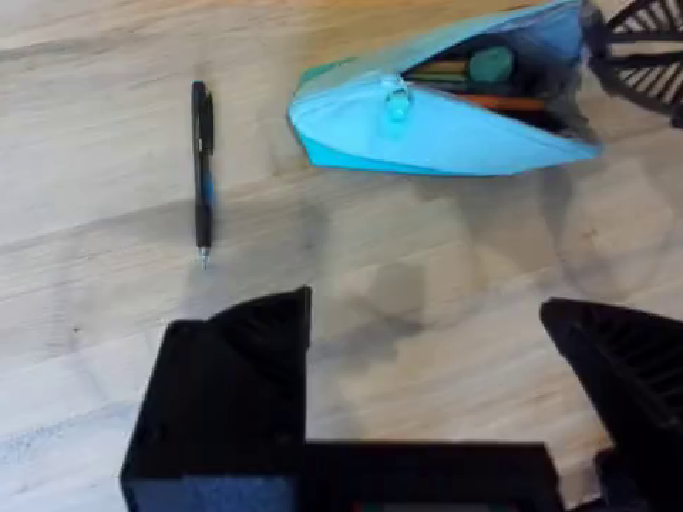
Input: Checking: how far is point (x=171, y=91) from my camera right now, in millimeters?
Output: It's roughly 397 millimeters from the lens.
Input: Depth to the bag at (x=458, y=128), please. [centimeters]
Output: I'd estimate 37.3 centimeters.
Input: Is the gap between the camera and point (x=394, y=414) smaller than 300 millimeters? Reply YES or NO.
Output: NO
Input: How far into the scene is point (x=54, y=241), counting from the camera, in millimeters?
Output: Depth: 378 millimeters.
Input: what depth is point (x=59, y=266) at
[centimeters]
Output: It's roughly 37.9 centimeters from the lens.
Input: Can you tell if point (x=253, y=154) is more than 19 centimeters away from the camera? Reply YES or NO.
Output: YES
